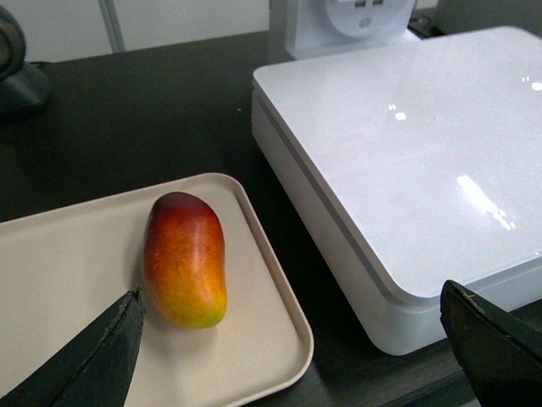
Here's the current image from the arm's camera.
**Question:** Give the straight-line distance between the beige tray located at (37, 277) and the tool tip. Report lengths in inches.
**Answer:** Approx. 11.5 in

